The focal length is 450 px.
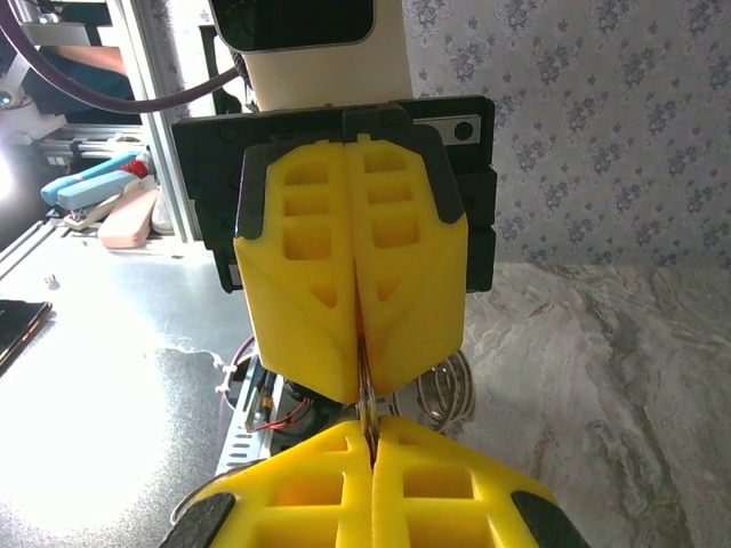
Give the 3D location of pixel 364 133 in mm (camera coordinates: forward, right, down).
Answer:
(120, -1, -38)

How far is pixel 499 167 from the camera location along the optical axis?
691 millimetres

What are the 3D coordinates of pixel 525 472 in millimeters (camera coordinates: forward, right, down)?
(445, 160, 198)

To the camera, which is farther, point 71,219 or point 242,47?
point 71,219

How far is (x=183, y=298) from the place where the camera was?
64.3cm

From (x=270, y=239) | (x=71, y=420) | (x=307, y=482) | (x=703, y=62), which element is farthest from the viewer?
(x=703, y=62)

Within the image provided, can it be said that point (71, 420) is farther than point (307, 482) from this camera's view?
Yes

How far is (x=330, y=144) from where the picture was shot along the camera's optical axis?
11.7 centimetres

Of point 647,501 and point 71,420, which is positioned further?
point 71,420

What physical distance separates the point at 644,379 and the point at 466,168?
0.519 meters

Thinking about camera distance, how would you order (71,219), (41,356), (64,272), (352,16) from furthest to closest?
(71,219), (64,272), (41,356), (352,16)

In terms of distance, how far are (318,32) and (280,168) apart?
0.043 m

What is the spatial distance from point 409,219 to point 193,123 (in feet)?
0.253

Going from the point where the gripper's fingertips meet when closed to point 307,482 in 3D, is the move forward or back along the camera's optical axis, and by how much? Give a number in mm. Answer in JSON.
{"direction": "back", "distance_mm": 21}

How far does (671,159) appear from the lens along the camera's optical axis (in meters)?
0.675

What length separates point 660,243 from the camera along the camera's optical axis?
2.520 feet

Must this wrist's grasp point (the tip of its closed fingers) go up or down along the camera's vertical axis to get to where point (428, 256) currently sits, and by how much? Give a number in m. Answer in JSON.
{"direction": "up", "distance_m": 0.039}

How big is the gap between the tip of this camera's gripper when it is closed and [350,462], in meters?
0.021

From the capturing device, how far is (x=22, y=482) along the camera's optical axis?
0.430m

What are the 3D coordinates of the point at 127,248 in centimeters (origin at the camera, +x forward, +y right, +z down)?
(73.6, -39.8, -4.4)

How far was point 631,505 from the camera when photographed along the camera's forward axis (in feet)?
1.377

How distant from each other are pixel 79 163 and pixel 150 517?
0.923 metres

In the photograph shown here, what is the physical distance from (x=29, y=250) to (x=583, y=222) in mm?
926

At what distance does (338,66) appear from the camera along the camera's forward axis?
0.134 m

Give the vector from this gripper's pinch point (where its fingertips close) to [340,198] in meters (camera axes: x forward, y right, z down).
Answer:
(0.009, -0.007, -0.053)

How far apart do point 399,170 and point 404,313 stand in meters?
0.041

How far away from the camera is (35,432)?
47.2 centimetres
